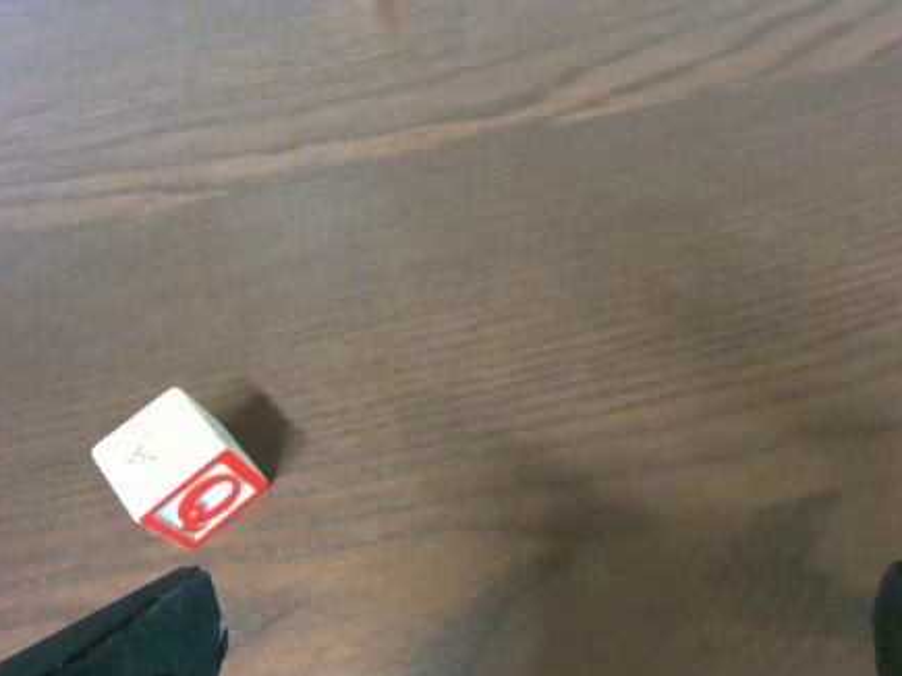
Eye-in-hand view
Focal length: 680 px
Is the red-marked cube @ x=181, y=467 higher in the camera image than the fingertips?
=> yes
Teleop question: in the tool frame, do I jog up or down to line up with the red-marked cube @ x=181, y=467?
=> down
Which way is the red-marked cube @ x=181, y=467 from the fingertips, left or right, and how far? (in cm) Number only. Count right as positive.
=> -10.1
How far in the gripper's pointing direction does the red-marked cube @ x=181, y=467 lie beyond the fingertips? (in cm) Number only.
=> 8.8
